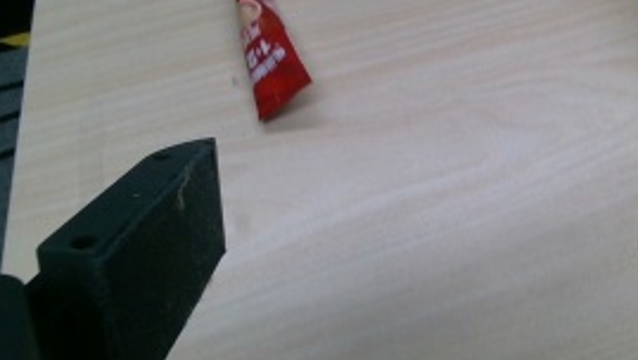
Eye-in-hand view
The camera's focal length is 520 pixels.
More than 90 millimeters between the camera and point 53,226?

Yes

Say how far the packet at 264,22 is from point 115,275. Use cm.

Around 16.4 centimeters, point to point.

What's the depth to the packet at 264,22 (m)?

I'd estimate 0.214 meters.

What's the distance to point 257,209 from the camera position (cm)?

The depth is 18.8 centimeters.

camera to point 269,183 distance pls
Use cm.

The depth is 19.3 centimeters.

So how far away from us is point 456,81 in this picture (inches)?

Roughly 7.9 inches.

